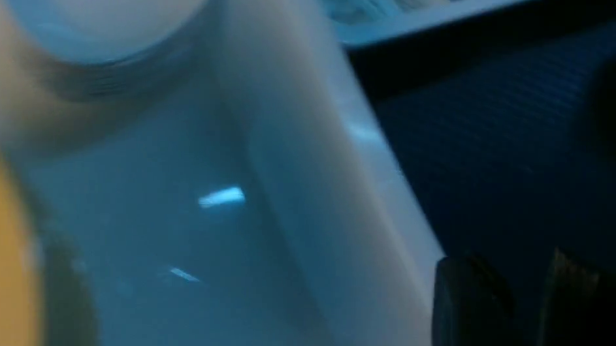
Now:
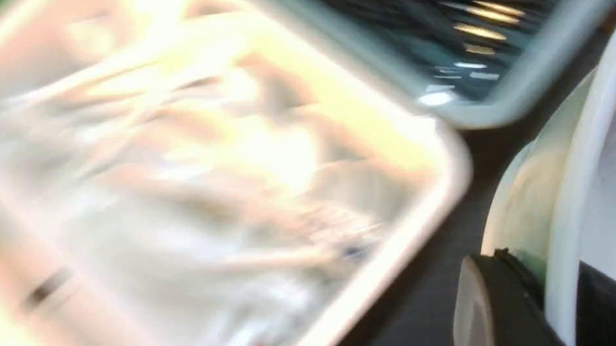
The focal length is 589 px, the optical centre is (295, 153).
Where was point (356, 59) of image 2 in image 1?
out of view
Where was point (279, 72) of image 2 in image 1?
out of view
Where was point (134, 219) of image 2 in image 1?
out of view
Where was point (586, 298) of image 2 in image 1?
on the gripper
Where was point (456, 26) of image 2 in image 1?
out of view
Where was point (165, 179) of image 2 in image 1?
out of view
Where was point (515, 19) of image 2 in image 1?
out of view
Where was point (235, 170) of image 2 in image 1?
out of view
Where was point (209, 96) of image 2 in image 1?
out of view
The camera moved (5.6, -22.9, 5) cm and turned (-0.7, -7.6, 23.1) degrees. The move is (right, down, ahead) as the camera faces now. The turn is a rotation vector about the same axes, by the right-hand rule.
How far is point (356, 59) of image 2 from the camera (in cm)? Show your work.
In image 1: out of view, so can't triangulate
Estimated depth ≈ 41.3 cm
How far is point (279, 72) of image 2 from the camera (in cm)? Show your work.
In image 1: out of view, so can't triangulate
Estimated depth ≈ 43.2 cm
